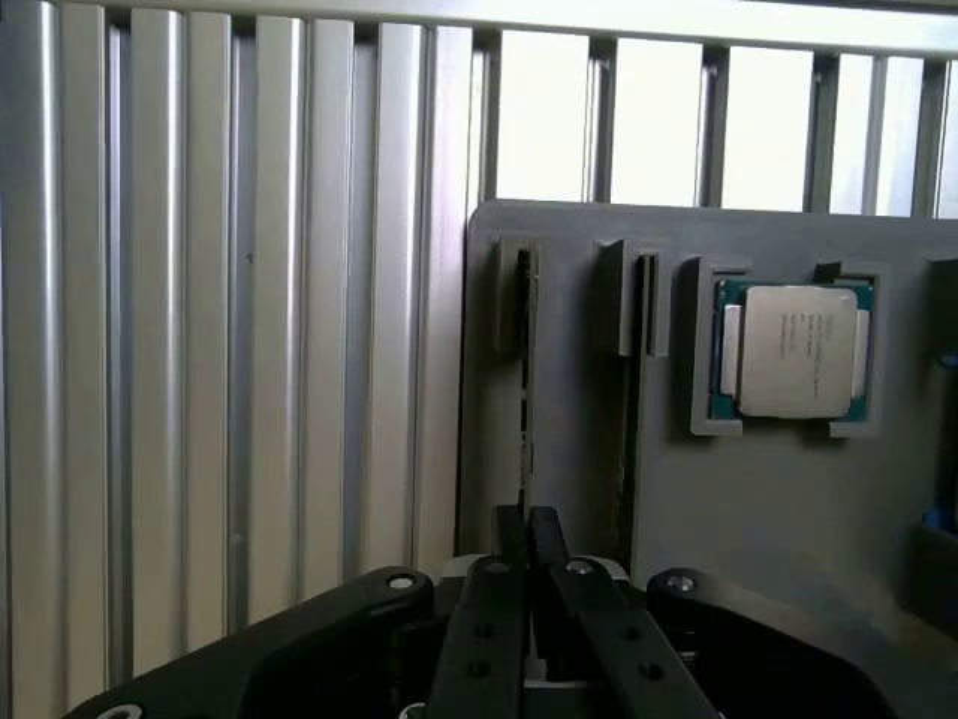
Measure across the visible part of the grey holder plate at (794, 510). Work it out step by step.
Real span ≈ 16.9 cm
Edges: (463, 398), (940, 421)
Span in pixels = √((940 − 463)² + (421 − 398)²) = 478 px
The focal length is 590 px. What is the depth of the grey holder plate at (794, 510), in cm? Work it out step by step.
Distance = focal length × real span ÷ span in pixels = 590 × 16.9 ÷ 478 = 20.9 cm
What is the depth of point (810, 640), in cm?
8.5
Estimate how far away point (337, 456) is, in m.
0.204
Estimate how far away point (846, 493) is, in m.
0.207
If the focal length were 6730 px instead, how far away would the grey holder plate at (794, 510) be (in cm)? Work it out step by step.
Distance = focal length × real span ÷ span in pixels = 6730 × 16.9 ÷ 478 = 237.9 cm
